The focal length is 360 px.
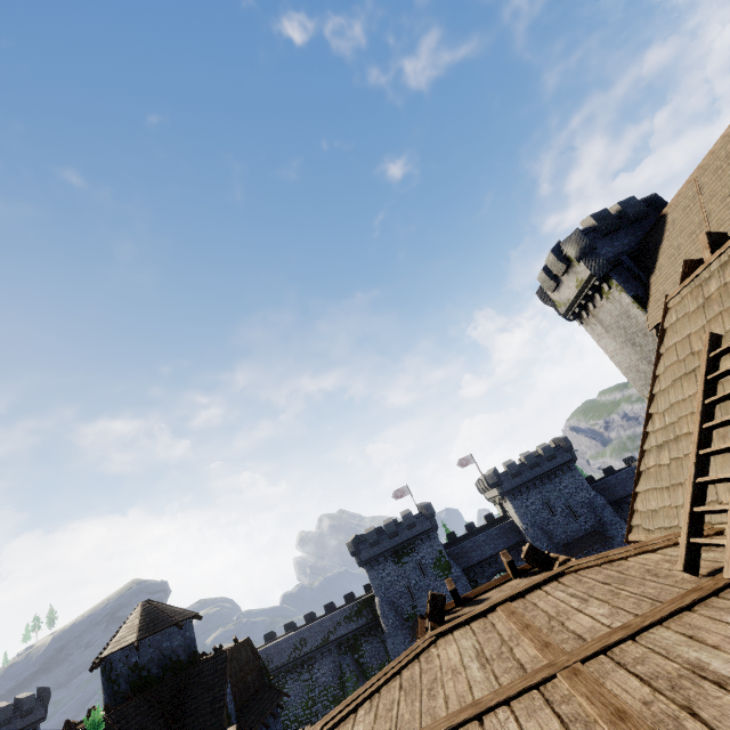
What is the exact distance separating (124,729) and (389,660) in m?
33.5

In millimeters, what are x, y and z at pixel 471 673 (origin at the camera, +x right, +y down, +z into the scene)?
(1218, 3523, 4168)

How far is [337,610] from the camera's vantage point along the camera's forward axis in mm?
46562

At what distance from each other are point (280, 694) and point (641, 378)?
110ft

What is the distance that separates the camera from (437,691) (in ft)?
13.5

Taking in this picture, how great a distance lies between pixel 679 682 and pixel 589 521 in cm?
5101

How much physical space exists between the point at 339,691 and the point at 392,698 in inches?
2047

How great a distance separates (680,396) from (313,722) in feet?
184

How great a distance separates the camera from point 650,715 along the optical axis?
2.38 m

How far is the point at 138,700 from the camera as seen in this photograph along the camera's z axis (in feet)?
68.2

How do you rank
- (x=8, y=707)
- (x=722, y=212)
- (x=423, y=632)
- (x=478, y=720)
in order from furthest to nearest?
(x=8, y=707) → (x=722, y=212) → (x=423, y=632) → (x=478, y=720)

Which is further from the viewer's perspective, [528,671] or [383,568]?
[383,568]

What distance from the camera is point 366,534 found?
45.8 metres

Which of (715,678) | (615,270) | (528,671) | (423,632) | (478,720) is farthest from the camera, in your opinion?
(615,270)

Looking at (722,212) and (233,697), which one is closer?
(722,212)

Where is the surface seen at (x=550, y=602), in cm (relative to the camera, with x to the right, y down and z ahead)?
(260, 334, 512)

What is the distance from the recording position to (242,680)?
75.6 feet

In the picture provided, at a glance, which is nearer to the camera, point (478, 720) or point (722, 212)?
point (478, 720)

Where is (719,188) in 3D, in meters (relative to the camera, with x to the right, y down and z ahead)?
(17.51, -8.71, 18.05)

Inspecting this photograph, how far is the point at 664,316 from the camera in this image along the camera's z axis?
246 inches

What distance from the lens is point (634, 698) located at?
2.59m

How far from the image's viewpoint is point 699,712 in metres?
2.23

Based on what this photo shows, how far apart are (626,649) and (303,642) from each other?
176 feet
